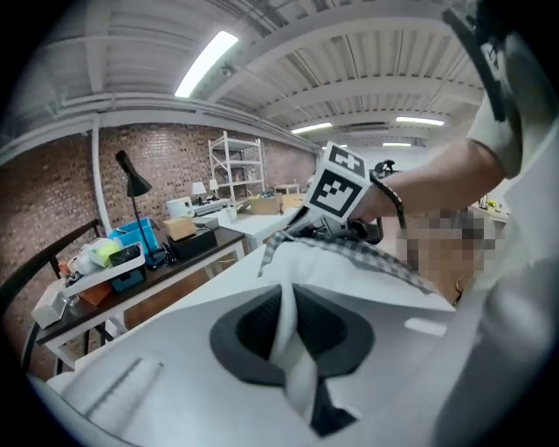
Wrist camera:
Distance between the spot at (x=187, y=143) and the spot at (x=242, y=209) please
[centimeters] 222.0 cm.
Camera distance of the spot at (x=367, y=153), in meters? 4.806 m.
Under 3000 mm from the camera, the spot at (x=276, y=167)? No.
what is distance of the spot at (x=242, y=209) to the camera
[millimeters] 1203 mm.
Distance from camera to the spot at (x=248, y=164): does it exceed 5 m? No.
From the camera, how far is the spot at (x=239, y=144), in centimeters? 253.3 cm.
